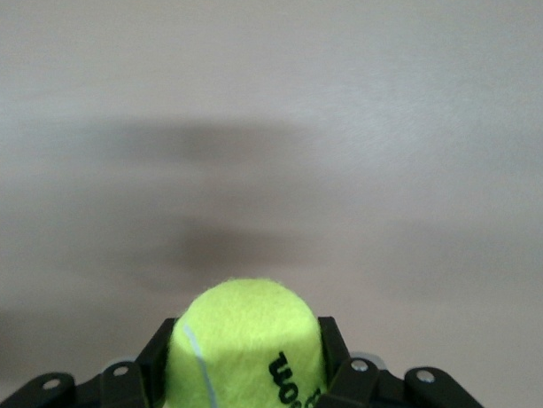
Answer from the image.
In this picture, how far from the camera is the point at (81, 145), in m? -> Looks like 0.272 meters.
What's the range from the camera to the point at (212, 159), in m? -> Roughly 0.270 meters from the viewpoint.
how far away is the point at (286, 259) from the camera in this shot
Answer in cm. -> I'd say 28.6 centimeters.
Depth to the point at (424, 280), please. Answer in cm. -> Close to 28.6 centimeters.
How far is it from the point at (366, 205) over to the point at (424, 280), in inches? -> Around 3.3 inches, point to point.
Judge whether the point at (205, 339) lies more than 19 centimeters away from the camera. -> nope
